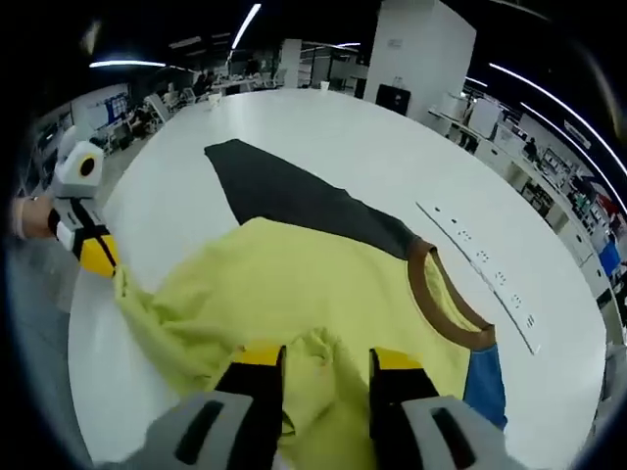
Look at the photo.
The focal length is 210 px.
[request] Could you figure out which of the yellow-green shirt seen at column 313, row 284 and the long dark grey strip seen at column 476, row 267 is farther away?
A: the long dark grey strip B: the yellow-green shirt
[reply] A
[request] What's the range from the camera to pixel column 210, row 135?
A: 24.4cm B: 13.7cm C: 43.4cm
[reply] C
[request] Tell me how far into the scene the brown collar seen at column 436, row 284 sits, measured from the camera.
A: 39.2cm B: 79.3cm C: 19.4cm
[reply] C
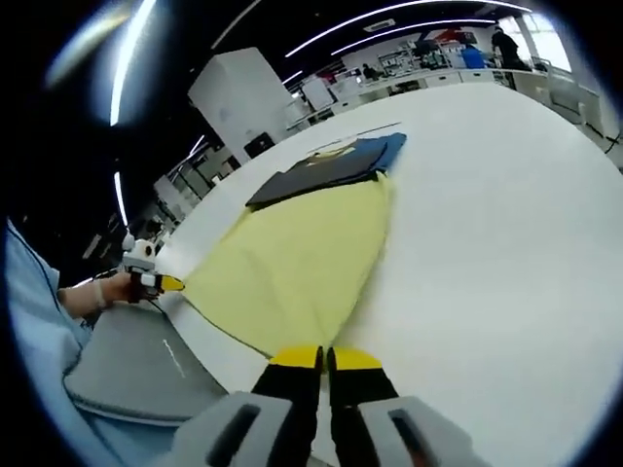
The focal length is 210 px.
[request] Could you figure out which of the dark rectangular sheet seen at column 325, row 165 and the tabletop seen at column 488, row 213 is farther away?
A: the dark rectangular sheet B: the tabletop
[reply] A
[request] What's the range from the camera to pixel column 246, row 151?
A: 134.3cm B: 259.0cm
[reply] B
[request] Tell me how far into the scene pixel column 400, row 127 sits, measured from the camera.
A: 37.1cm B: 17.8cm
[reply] A
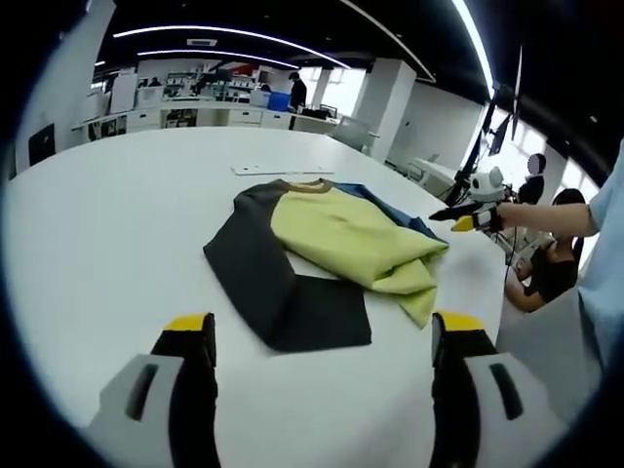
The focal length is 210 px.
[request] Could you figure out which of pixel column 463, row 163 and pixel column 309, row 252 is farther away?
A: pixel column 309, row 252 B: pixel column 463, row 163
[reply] B
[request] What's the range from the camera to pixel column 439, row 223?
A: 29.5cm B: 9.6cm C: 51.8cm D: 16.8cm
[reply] C
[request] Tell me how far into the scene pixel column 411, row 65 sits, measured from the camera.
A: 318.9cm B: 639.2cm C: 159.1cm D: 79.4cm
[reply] A
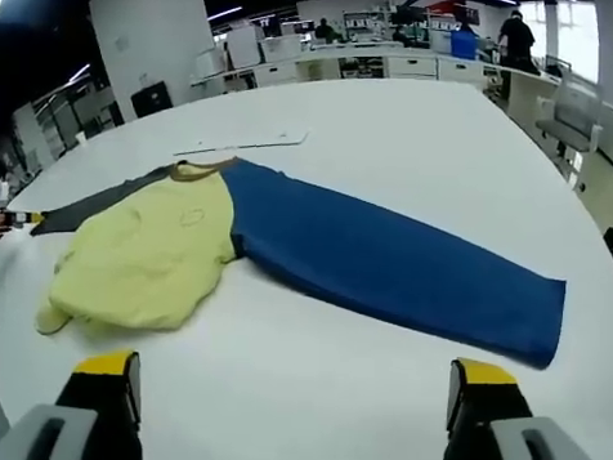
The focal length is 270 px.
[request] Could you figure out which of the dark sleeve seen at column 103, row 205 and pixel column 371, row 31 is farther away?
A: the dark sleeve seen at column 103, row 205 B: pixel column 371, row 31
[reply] B
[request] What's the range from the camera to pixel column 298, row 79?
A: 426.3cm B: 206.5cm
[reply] B
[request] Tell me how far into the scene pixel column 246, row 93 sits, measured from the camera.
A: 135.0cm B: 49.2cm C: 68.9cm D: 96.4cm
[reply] D
